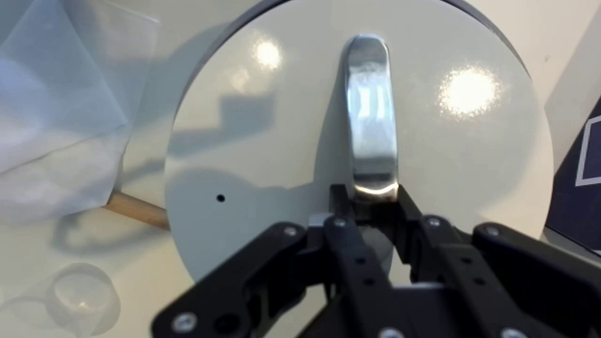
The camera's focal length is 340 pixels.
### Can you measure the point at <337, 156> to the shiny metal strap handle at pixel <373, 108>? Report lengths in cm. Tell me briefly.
Somewhere around 3.5 cm.

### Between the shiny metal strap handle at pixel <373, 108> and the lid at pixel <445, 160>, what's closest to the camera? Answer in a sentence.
It's the shiny metal strap handle.

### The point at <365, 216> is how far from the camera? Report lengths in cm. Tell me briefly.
About 16.0 cm from the camera.

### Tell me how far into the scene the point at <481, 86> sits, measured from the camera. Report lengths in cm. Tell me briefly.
Looks like 17.7 cm.

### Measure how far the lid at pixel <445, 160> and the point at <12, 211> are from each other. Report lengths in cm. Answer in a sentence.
They're about 34.2 cm apart.

